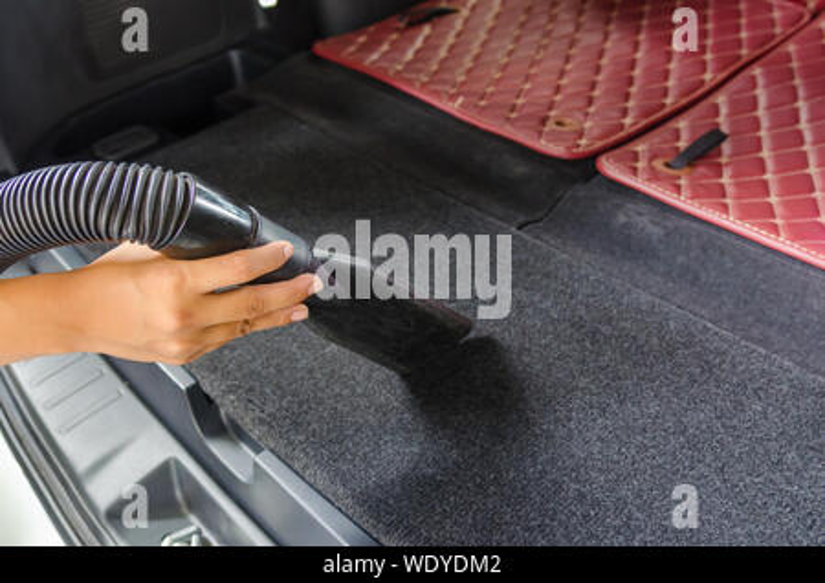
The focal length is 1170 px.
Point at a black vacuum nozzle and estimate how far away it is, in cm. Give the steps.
Pixel: (334, 316)
Edge pixels: (191, 213), (448, 352)
Apparent size = sqrt((448 - 191)^2 + (352 - 213)^2) = 292 px
Real size: about 23.0 cm
Distance from the camera = focal length * real size / apparent size = 1170 * 23.0 / 292 = 92.2 cm
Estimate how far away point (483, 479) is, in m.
0.886
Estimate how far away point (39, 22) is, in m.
1.097
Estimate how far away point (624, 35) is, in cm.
135.3
